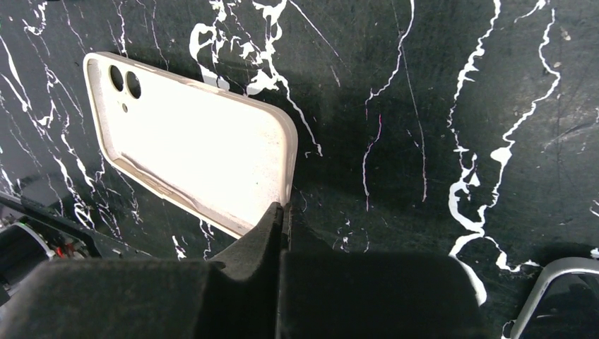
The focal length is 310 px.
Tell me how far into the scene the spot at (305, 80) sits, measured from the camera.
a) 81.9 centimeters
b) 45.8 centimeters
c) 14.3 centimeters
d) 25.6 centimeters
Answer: c)
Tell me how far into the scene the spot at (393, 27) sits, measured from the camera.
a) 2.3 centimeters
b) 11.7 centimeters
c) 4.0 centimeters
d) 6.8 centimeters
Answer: b)
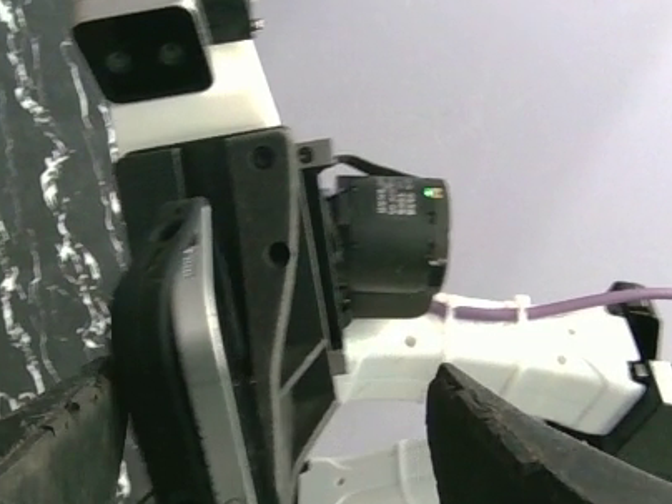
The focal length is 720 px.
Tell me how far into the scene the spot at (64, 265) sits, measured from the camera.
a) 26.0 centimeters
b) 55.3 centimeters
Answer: b)
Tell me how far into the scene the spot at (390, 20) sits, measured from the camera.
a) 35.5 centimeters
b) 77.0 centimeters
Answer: b)
